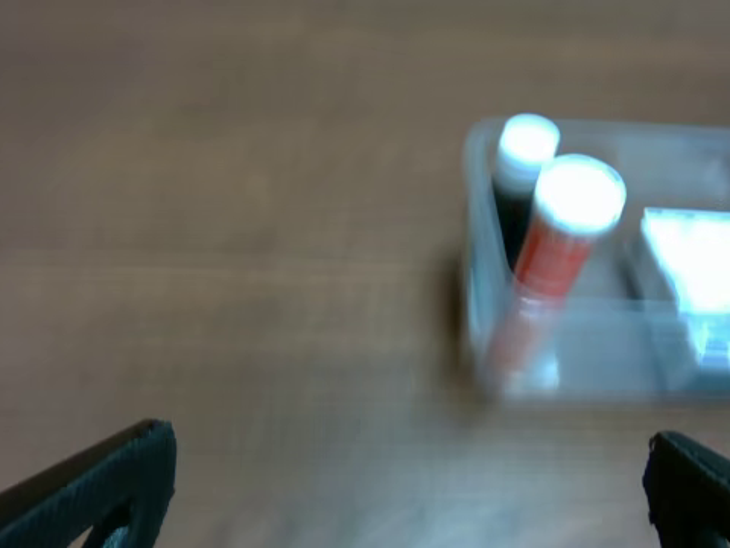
Find the distance between the surface at (19, 130) and the surface at (323, 146). -> The estimated distance from the surface at (323, 146) to the surface at (19, 130) is 24.3 cm.
What is the distance between the camera and the surface at (484, 369)? -> Along the camera's viewing axis, the surface at (484, 369) is 27.0 cm out.
The surface at (67, 116) and the surface at (447, 454): distance? -> Measured point to point, the surface at (67, 116) and the surface at (447, 454) are 40.9 cm apart.
need distance the surface at (288, 468) to the surface at (484, 369) -> A string stretched from the surface at (288, 468) to the surface at (484, 369) would measure 11.5 cm.
Which sits closer to the camera, the surface at (285, 259) or the surface at (19, 130), in this frame? -> Of the surface at (285, 259) and the surface at (19, 130), nearest the camera position is the surface at (285, 259).
What is the range offset of the surface at (323, 146) behind the surface at (288, 468)? -> The surface at (323, 146) is more remote from the camera than the surface at (288, 468) by 16.2 cm.
Would you say the surface at (67, 116) lies more than 99 cm from where the camera is? -> Nope.
Say the depth of the surface at (447, 454). -> From where the picture was taken, the surface at (447, 454) is about 25.6 cm away.
